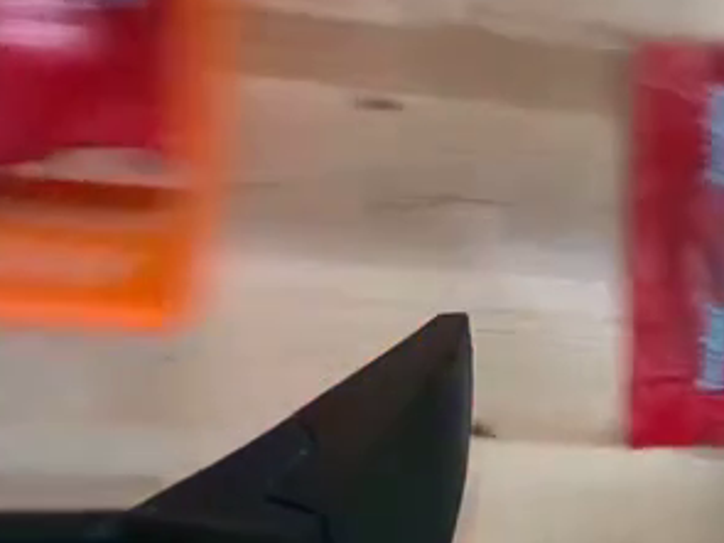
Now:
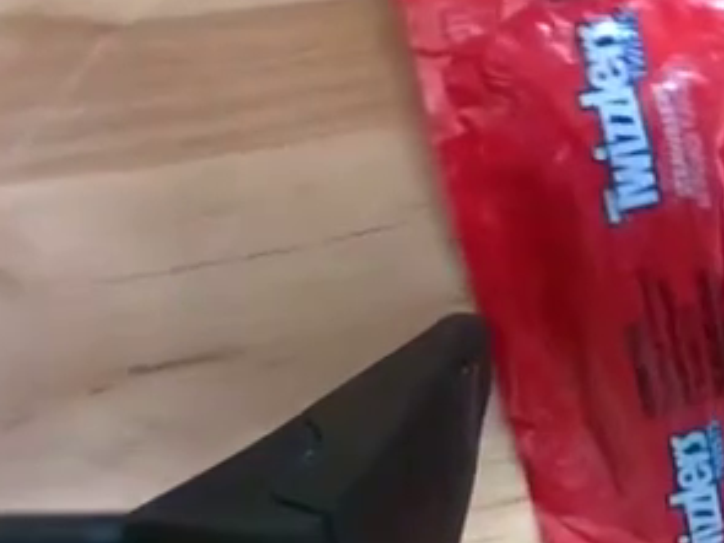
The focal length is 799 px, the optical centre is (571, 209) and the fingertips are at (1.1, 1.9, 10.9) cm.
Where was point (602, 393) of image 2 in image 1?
[680, 271]
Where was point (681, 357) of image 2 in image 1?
out of view
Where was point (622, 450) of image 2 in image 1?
[682, 304]
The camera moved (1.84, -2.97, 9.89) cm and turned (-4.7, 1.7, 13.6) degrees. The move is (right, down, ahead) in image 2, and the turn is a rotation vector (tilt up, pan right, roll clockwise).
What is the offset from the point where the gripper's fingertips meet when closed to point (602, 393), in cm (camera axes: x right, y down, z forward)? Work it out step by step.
Match in image 1: (680, 271)
Lens distortion: small
Corrected for the turn = (680, 271) rotated by (4.7, -1.7, -13.6) degrees = (660, 181)
Disparity in y = 181 - 393 = -212 px
Pixels from centre = 181 - 209 = -28 px
Depth = (focal length * move down - pixels from centre * move ahead) / disparity = (799 * (-2.97) - (-28) * 9.89) / (-212) = (-2373.03 - (-276.92)) / (-212) = -2096.11 / (-212) = 9.9 cm
Right of the camera = (x - centre x) * depth / focal length = (602 - 571) * 9.9 / 799 = 0.4 cm
Down from the camera = (y - centre y) * depth / focal length = (393 - 209) * 9.9 / 799 = 2.3 cm
Offset = (right, down, depth) - fingertips = (0.4, 2.3, 9.9) - (1.1, 1.9, 10.9) = (-0.7, 0.4, -1.0) cm
Would closing now pinch that exact spot? yes
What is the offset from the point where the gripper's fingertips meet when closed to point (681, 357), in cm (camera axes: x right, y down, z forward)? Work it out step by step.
Match in image 1: out of view, so can't triangulate
Depth by eye ~ 10.2 cm
Right of the camera = (x - centre x) * depth / focal length = (681 - 571) * 10.2 / 799 = 1.4 cm
Down from the camera = (y - centre y) * depth / focal length = (357 - 209) * 10.2 / 799 = 1.9 cm
Offset = (right, down, depth) - fingertips = (1.4, 1.9, 10.2) - (1.1, 1.9, 10.9) = (0.3, 0.0, -0.7) cm
Would closing now pinch that exact spot? yes
